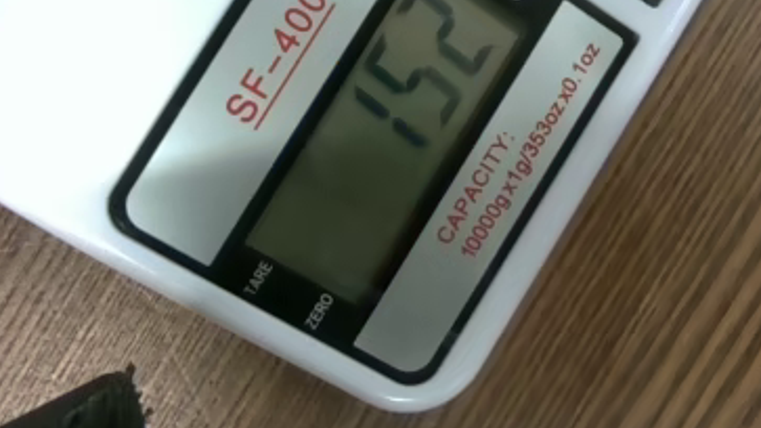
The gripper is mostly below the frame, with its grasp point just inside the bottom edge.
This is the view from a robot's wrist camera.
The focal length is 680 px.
Q: Which side would I find the display at x=340, y=215 on relative to my fingers, left or right?
A: left
Q: lateral offset of the scale at x=286, y=70 from the gripper fingers? (in centimeters) Just the number. Positive means right.
A: -2.7
Q: How deep is the display at x=340, y=215 relative to the fingertips, in the gripper's pointing direction? (in centimeters) Just the number.
A: 2.0
Q: I'm the arm. In my wrist camera, how far is the scale at x=286, y=70 above or below where I'm pointing? (in centimeters) Just the number. Use signs: + is down.
A: -4.2
Q: Teleop check — nudging the hand 1.2 cm forward, would it still be short of the scale at x=286, y=70?
A: Yes
